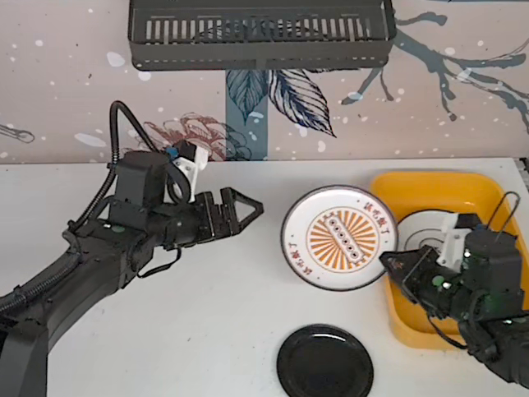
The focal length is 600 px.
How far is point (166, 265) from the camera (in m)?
0.789
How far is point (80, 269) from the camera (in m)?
0.620
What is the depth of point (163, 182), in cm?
74.5
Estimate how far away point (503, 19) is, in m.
1.025
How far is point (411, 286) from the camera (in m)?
0.804
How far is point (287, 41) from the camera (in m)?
1.060
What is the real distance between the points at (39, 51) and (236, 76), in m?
0.357
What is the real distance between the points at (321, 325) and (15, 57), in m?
0.718
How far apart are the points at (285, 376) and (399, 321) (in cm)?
19.4
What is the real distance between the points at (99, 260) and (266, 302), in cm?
41.3
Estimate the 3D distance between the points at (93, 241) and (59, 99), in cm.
55.5
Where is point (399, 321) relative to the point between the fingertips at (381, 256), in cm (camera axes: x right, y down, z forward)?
3.2, 10.1, 1.5
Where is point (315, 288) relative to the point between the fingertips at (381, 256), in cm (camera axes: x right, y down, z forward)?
-10.2, 4.6, -0.8
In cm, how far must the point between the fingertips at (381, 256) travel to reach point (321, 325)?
16.9
